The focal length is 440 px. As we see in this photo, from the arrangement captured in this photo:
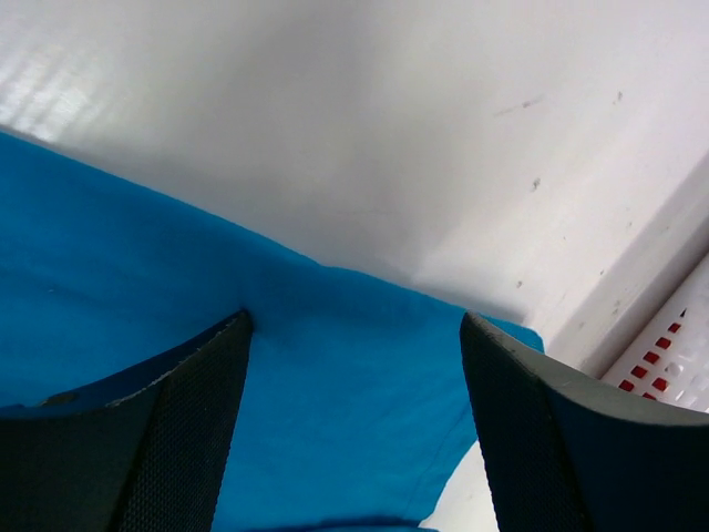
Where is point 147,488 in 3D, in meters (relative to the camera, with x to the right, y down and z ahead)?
(-0.039, 0.040, 0.078)

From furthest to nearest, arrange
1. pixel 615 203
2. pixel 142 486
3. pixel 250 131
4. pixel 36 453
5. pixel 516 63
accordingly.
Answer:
pixel 615 203
pixel 516 63
pixel 250 131
pixel 142 486
pixel 36 453

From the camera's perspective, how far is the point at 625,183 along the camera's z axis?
20.5 cm

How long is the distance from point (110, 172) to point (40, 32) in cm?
3.4

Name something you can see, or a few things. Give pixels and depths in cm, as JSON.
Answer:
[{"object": "blue cloth", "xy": [167, 311], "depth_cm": 13.8}]

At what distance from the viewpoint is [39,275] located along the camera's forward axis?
0.119 metres

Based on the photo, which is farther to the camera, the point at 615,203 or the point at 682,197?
the point at 682,197

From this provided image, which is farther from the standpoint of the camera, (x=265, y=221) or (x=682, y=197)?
(x=682, y=197)

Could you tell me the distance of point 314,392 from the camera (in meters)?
0.174

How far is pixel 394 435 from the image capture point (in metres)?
0.206

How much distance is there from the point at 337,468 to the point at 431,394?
0.181ft

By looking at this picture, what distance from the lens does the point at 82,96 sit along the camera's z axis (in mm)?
108

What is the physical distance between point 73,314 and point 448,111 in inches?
5.39

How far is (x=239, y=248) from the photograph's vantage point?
0.139 m

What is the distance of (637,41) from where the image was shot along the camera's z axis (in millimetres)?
175

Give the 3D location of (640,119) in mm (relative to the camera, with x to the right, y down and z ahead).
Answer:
(127, -68, 193)

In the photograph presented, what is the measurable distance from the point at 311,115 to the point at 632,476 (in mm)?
118

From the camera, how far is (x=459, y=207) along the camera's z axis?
170 millimetres
